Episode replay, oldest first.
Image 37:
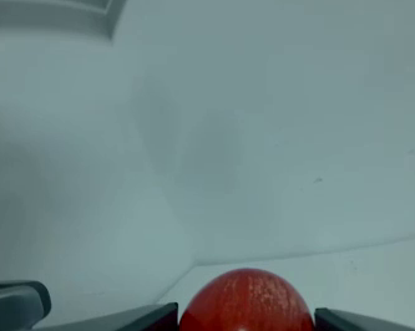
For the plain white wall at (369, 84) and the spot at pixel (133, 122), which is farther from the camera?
spot at pixel (133, 122)
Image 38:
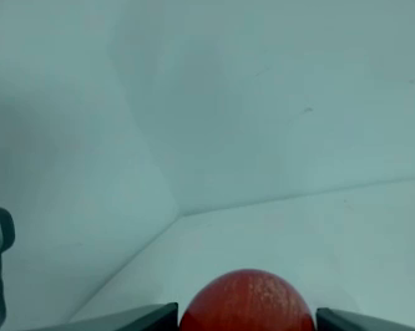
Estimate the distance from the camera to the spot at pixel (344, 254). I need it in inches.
6.3
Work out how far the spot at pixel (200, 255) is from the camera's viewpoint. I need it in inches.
12.0
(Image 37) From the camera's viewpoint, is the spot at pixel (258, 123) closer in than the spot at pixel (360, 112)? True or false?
false
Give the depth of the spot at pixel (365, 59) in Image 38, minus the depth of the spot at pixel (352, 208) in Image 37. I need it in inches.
-2.0
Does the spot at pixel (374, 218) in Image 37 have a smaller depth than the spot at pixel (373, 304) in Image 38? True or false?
false
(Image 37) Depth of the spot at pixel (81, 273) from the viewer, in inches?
13.8
